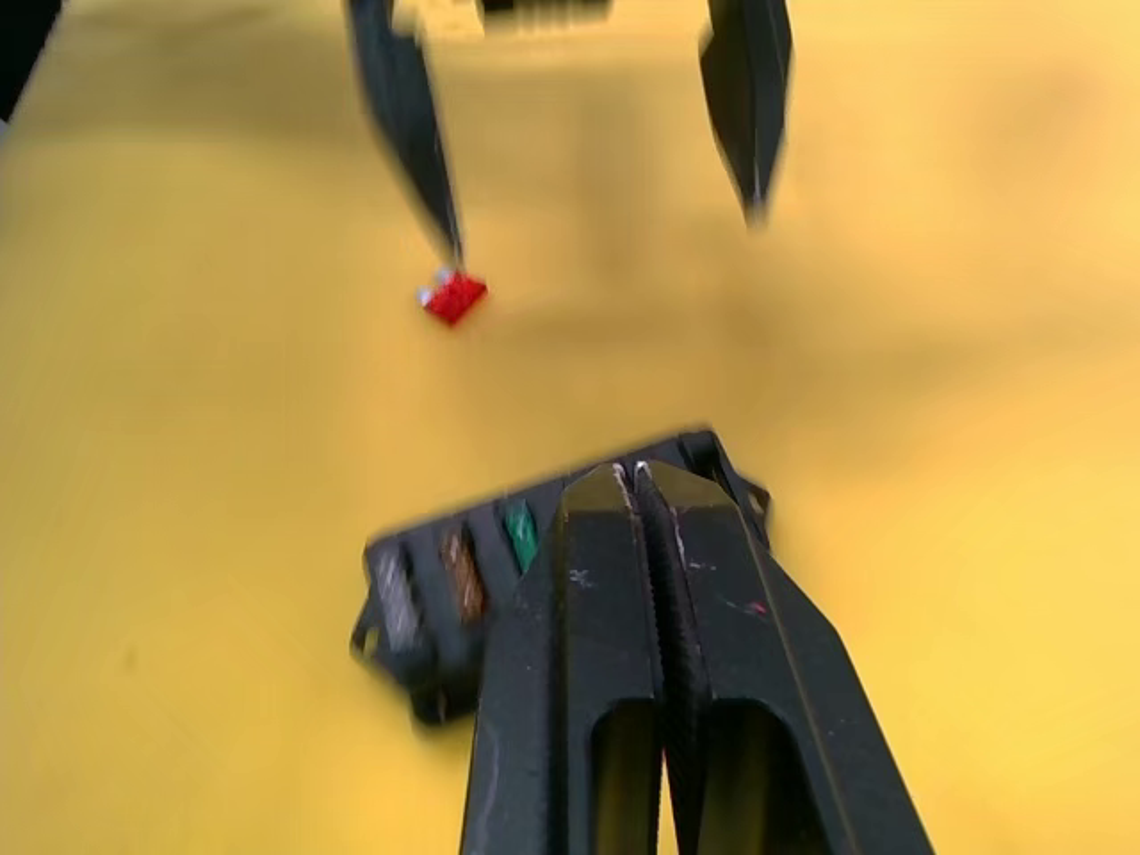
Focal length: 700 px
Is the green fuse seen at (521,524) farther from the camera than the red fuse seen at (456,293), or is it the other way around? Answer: That's the red fuse.
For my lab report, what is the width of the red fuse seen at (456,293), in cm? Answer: Something like 1.7 cm.
